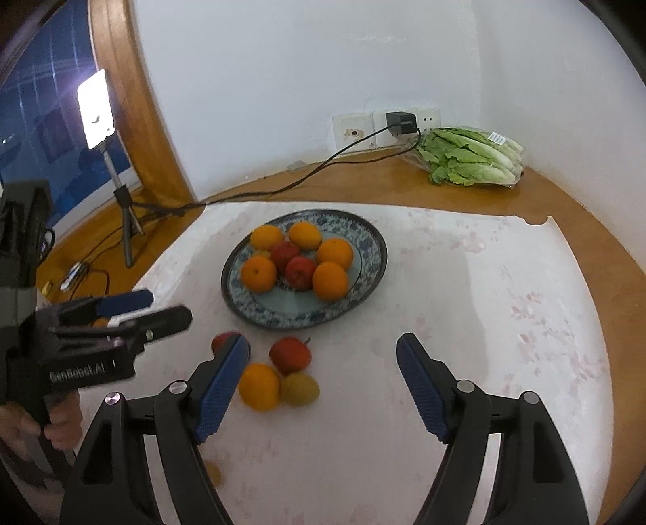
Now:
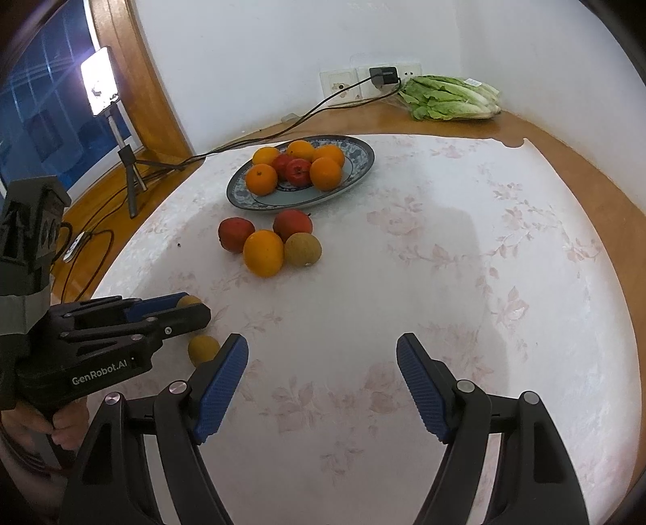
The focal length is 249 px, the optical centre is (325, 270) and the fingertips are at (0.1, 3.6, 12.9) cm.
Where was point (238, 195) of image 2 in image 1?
[233, 287]
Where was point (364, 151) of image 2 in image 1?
[376, 243]
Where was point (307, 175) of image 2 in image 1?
[309, 281]
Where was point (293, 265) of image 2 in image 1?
[290, 403]
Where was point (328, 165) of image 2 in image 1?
[333, 273]
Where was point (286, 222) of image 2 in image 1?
[283, 355]
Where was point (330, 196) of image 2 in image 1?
[334, 313]
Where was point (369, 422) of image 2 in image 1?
out of view
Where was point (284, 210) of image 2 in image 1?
[281, 335]
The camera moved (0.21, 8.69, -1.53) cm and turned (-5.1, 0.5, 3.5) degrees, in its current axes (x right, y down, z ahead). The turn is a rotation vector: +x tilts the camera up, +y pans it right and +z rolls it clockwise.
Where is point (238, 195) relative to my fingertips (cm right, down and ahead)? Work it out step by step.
Match in image 1: (233, 287)
Lens distortion: too large to triangulate
Depth ≈ 26.5 cm
Right of the camera ≈ -10.1 cm
Down from the camera ≈ -8.7 cm
Offset = (right, down, depth) − fingertips = (-10.1, -8.7, 26.5) − (0.1, 3.6, 12.9) = (-10.2, -12.3, 13.6) cm
Between the fingers? no
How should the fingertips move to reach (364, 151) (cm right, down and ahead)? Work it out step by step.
Match in image 1: (376, 243)
Lens distortion: too large to triangulate
Depth ≈ 26.7 cm
Right of the camera ≈ 4.6 cm
Down from the camera ≈ -14.1 cm
Offset = (right, down, depth) − fingertips = (4.6, -14.1, 26.7) − (0.1, 3.6, 12.9) = (4.5, -17.7, 13.8) cm
Between the fingers? no
